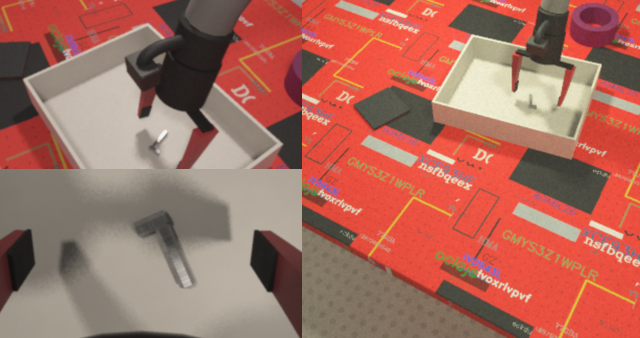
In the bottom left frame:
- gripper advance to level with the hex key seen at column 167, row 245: 1.7 cm
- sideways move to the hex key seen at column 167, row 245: 1.3 cm to the right
